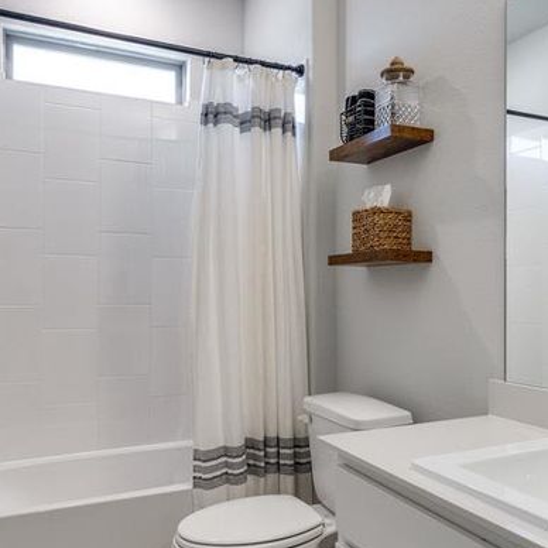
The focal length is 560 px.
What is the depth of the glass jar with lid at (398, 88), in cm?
180.9
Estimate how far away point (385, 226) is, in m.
1.830
